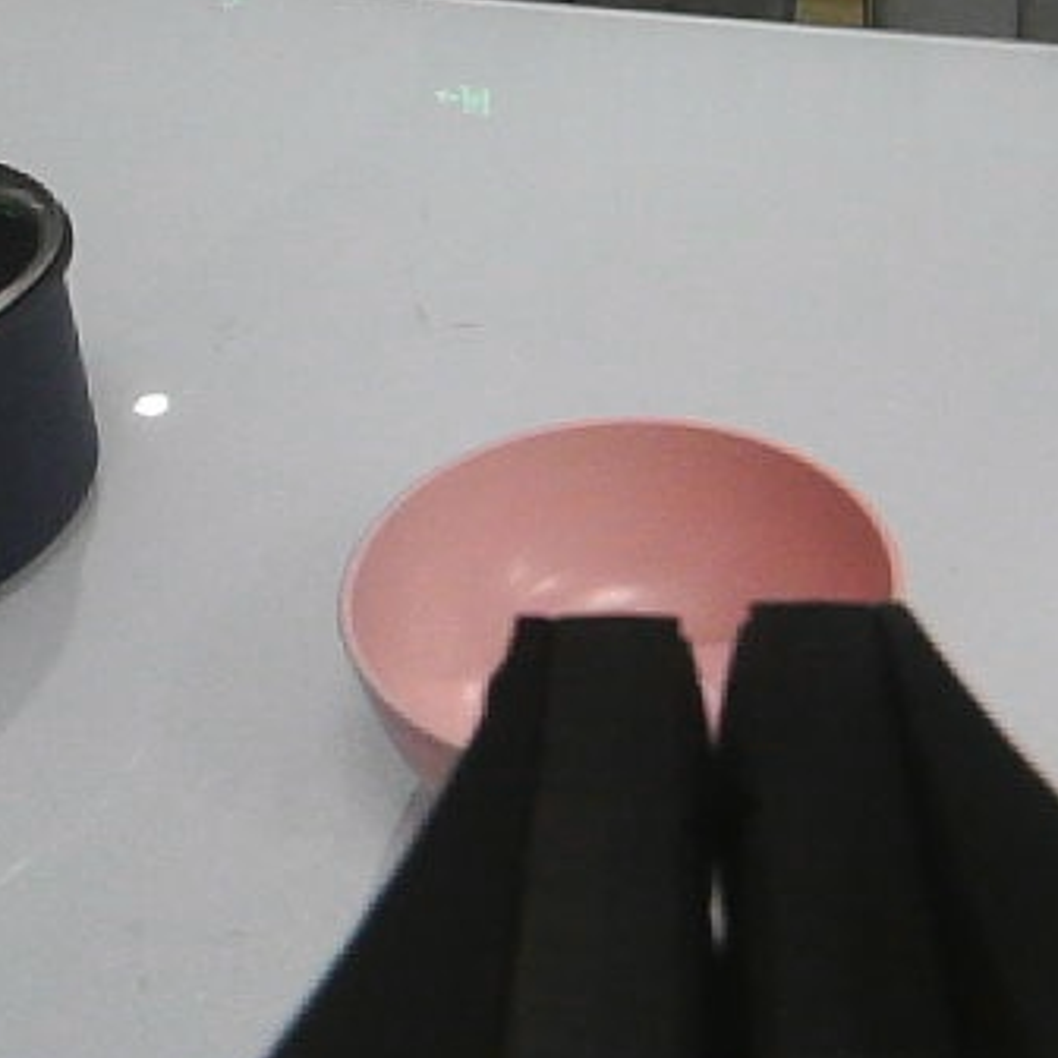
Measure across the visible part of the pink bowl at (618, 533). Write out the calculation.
Physical size ≈ 13.7 cm
Opposite edges: (343, 639), (878, 520)
Apparent size = √((878 − 343)² + (639 − 520)²) = 548 px
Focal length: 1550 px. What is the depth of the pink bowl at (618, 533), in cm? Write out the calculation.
Depth = focal length × physical size ÷ apparent size = 1550 × 13.7 ÷ 548 = 38.8 cm
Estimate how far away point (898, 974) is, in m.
0.083
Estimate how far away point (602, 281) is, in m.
0.636
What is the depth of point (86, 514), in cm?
49.3
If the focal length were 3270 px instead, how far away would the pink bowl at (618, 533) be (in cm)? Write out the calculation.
Depth = focal length × physical size ÷ apparent size = 3270 × 13.7 ÷ 548 = 81.8 cm
